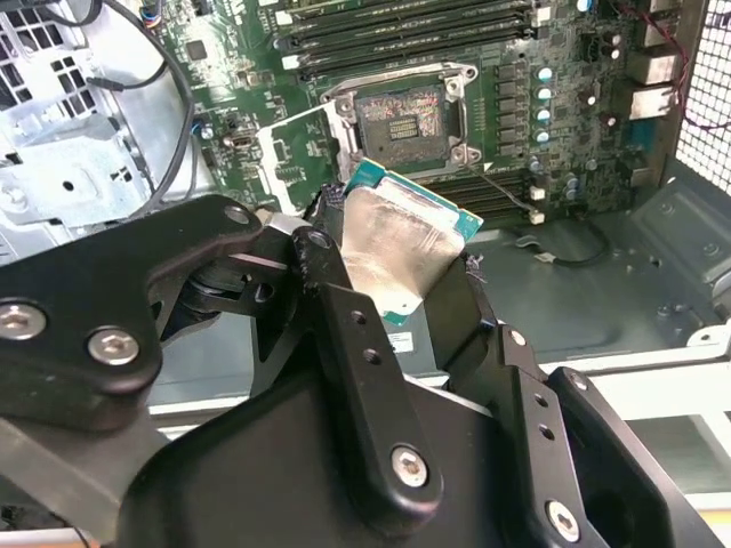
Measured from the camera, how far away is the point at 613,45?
10.45 inches

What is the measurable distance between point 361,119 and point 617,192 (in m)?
0.196

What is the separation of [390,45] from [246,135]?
0.360 feet

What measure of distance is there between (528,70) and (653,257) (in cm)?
13.8

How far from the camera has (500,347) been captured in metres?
0.112

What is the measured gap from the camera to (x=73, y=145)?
9.29 inches

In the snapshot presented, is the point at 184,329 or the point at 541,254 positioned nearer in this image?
the point at 184,329

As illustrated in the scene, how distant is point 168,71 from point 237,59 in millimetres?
53

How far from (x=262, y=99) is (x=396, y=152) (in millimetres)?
97

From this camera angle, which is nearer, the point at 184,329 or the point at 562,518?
the point at 562,518

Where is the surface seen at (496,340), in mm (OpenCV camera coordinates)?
(34, 18, 116)

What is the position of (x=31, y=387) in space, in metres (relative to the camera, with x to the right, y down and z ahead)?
(-0.040, 0.014, 0.054)

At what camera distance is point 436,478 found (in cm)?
6.3

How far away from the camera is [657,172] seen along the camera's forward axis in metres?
0.295

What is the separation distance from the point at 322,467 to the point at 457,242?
3.83 inches

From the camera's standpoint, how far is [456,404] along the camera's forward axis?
0.291 feet

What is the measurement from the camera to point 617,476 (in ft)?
0.297

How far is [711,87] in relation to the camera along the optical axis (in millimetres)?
237

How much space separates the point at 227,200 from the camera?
10.7 cm

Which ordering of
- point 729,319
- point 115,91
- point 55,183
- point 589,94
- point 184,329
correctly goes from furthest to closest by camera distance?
point 115,91
point 589,94
point 55,183
point 729,319
point 184,329

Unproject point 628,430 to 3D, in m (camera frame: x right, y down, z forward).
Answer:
(0.059, 0.035, 0.100)

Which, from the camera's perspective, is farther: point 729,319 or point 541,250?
point 541,250

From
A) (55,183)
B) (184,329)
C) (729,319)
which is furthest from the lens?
(55,183)
